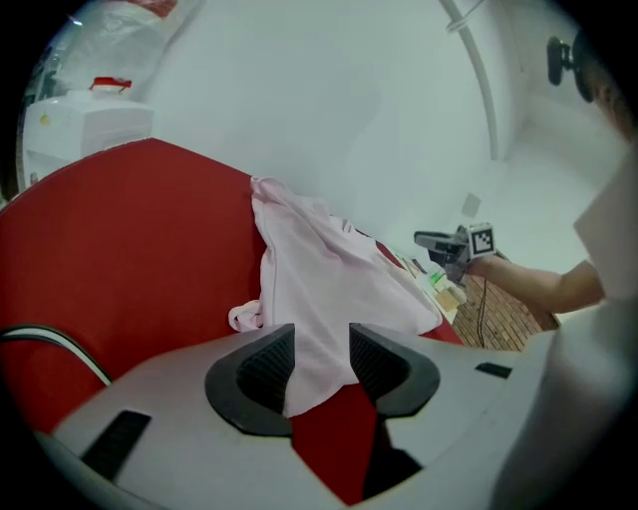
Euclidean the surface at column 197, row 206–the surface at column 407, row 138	82.2 centimetres
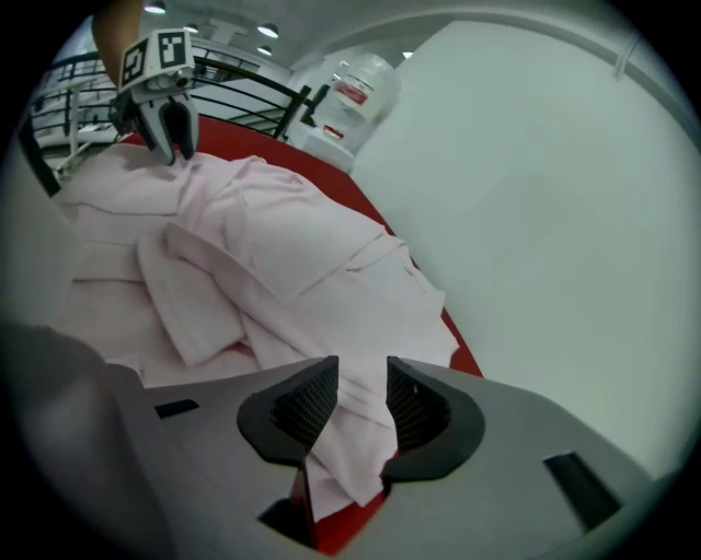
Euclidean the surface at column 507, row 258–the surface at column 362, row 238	40.0 centimetres
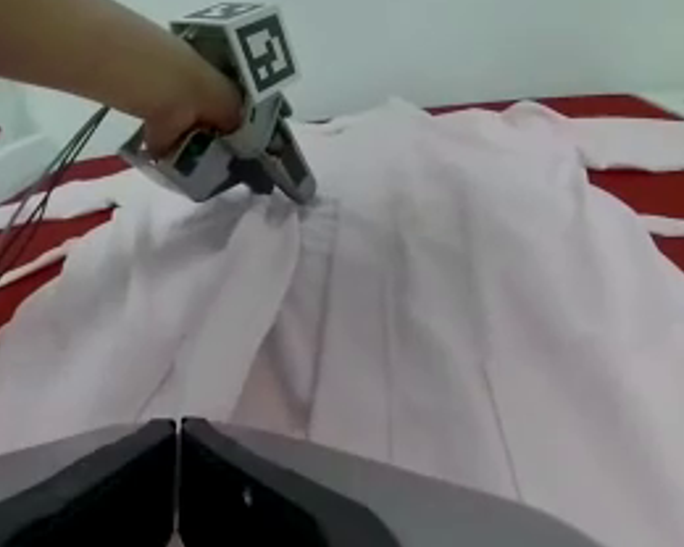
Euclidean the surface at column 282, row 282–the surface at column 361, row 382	10.4 centimetres
